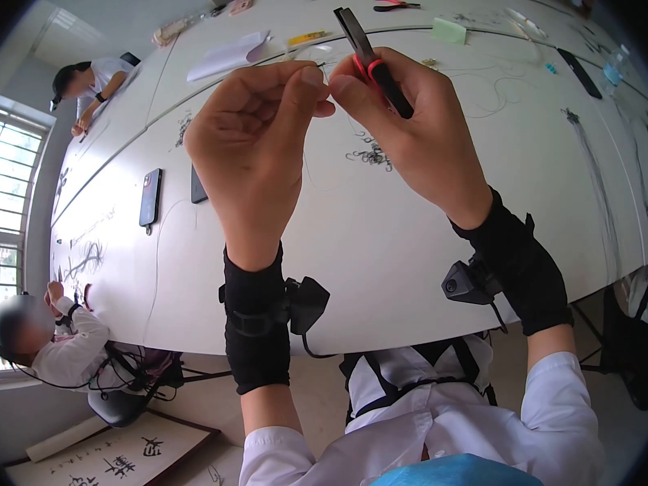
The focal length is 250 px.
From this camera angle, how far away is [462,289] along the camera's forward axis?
18.9 centimetres

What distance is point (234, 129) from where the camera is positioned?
12.5 centimetres

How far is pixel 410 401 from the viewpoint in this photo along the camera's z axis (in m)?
0.34

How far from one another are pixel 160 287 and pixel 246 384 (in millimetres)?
310

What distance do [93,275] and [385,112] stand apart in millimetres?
910

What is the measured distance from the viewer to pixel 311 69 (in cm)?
11.8

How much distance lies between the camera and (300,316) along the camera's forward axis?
0.24 meters

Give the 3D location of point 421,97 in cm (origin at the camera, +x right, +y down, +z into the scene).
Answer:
(5.8, -8.7, 12.2)

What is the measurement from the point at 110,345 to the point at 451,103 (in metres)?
1.05

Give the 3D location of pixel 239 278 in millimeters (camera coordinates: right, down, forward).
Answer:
(-67, 28, 189)

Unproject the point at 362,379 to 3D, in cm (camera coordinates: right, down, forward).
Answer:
(8.4, 28.8, 46.6)

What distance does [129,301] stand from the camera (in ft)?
1.52

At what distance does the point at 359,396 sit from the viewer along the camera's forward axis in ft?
1.51

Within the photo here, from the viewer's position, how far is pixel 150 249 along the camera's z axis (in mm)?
453

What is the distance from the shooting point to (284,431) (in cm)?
20.6
